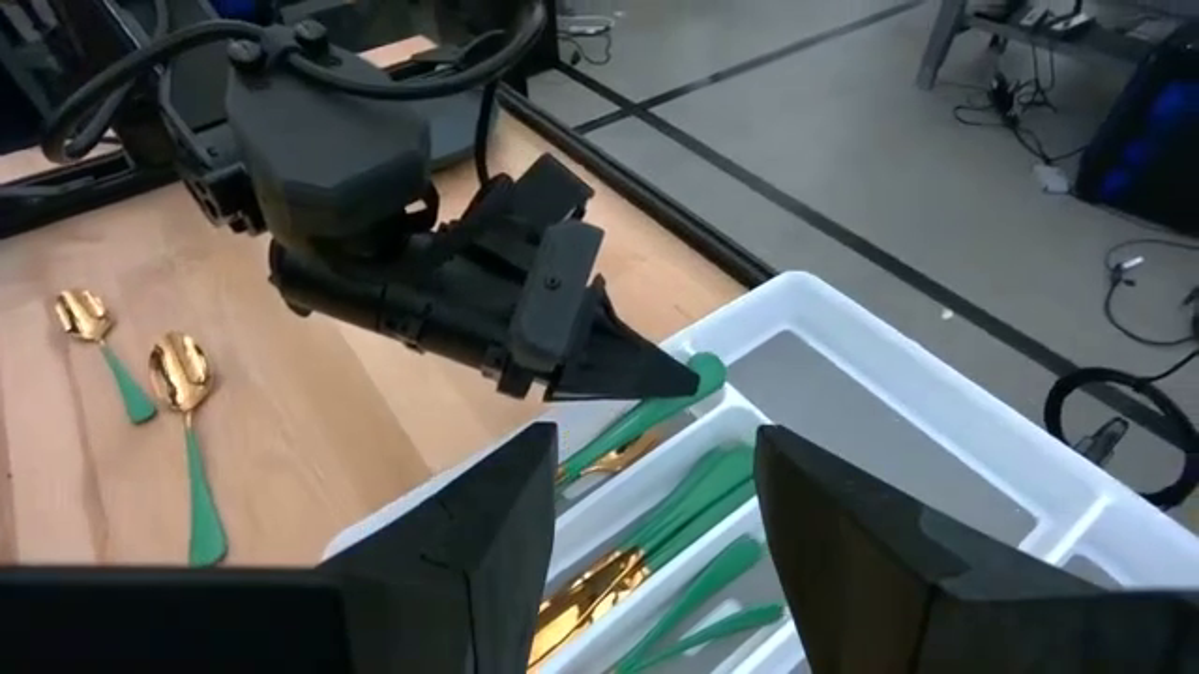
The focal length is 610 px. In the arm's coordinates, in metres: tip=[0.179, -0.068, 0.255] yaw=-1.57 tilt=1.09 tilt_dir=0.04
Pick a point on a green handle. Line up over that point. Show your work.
Green handle: at (697, 377)
Spot straight below the gripper: below the image
Gap right in the image ≈ 0.026 m
Gap up in the image ≈ 0.138 m
Image right, in the arm's axes = (cos(yaw), sin(yaw)) = (cos(-1.57), sin(-1.57)) = (0.001, -1.000)
Image up, in the arm's axes = (-sin(yaw), cos(yaw)) = (1.000, 0.001)
Move = gap right × image right + gap up × image up = 0.026 × (0.001, -1.000) + 0.138 × (1.000, 0.001) = (0.138, -0.026) m
New position = tip + move = (0.179, -0.068) + (0.138, -0.026) = (0.317, -0.094) m
Distance to move = √(0.138² + (-0.026)²) = 0.140 m
Lined up already (within 0.02 m)? 0.140 ≥ 0.02, so no
